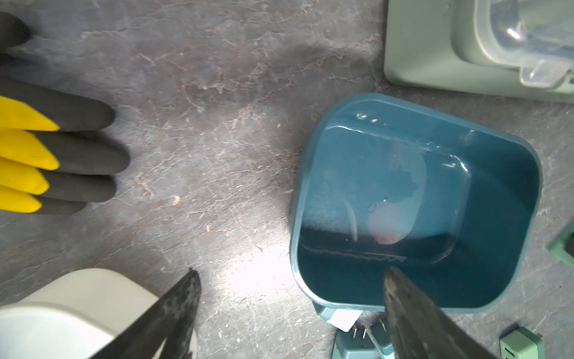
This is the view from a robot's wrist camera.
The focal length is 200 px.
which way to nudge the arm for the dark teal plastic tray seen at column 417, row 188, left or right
right
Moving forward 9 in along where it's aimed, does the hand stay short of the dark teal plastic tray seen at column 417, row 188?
no
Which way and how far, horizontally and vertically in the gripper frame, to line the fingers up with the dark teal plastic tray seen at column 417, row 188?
right 6.1 in / down 1.4 in
